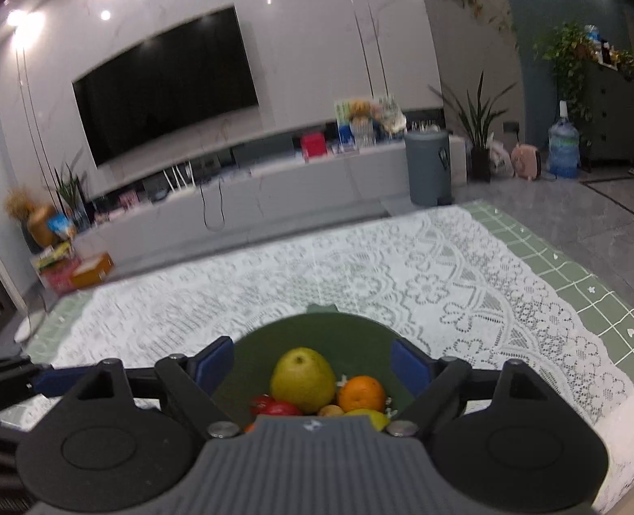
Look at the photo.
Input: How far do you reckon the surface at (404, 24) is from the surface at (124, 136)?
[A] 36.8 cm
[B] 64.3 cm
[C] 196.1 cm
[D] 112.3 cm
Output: [C] 196.1 cm
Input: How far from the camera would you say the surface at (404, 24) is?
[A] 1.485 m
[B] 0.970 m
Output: [A] 1.485 m
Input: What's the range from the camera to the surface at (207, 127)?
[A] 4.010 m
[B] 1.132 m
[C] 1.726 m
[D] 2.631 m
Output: [C] 1.726 m
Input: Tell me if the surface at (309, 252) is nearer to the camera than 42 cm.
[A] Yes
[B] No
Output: [B] No
